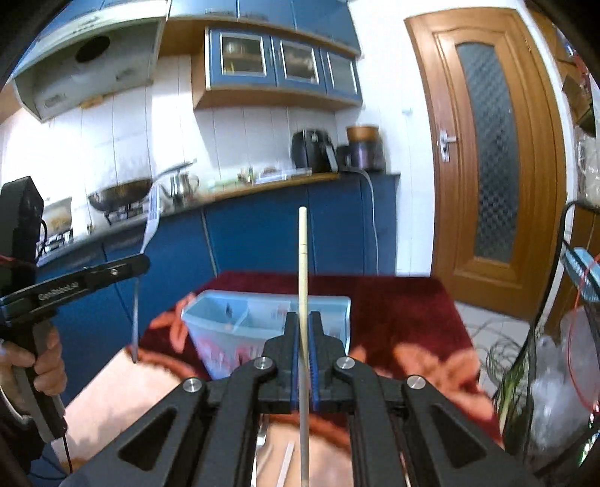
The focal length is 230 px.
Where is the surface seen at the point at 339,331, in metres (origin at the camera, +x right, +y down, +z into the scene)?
(0.042, 0.077, 0.239)

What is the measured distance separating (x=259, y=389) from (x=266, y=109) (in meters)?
1.571

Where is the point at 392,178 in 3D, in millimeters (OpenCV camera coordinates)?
(606, -542, 1367)

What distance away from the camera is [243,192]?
0.762 metres

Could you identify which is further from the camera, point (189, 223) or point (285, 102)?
point (285, 102)

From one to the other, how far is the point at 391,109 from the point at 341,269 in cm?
112.6

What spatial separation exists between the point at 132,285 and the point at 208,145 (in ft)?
2.887

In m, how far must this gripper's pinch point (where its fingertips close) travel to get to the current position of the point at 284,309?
0.134

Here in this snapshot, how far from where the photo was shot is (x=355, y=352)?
29.4 centimetres

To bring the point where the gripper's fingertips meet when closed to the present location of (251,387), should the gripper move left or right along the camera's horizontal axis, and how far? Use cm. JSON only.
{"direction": "left", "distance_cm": 1.7}

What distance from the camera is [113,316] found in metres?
0.594

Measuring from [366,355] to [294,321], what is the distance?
22.1 centimetres

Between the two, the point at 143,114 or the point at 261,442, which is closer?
the point at 261,442

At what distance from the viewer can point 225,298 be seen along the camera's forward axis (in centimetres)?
28.2

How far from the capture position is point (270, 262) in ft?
3.136

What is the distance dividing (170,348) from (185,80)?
1.390 meters

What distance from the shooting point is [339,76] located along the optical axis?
115.4cm

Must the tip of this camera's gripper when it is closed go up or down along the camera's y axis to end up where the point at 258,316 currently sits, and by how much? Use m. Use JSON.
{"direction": "down", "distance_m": 0.032}

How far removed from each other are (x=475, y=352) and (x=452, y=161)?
1157 mm

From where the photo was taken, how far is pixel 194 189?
1.078 m

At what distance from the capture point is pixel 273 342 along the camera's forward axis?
3.65 inches

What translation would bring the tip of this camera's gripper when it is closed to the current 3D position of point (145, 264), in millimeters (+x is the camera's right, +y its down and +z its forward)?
(-142, -32, 46)

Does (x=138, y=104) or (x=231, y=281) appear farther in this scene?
(x=138, y=104)

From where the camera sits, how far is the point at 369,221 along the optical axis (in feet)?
4.268

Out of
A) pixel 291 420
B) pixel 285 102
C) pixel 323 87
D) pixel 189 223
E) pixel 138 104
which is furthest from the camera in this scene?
pixel 285 102

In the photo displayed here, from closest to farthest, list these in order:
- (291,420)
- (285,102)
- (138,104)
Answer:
(291,420) → (138,104) → (285,102)

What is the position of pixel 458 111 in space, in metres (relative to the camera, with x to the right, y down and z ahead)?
(0.847, -0.802, 0.818)
